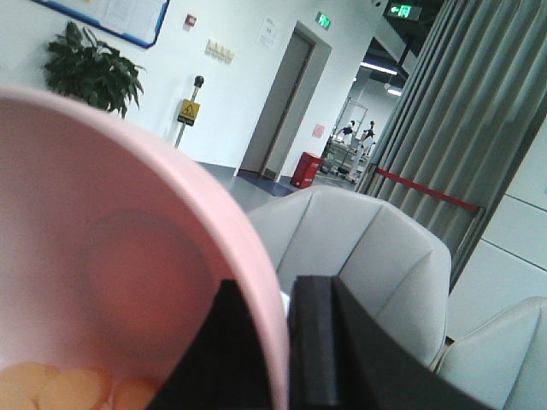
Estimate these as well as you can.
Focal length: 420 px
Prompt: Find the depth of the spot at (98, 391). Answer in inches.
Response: 5.7

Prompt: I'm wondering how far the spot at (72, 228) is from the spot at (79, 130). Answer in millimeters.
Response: 49

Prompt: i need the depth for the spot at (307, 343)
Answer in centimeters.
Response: 8.9

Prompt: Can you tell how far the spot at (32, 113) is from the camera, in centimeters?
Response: 10.3

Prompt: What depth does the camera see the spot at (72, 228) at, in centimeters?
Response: 14.8

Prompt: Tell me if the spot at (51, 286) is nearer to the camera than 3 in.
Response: no

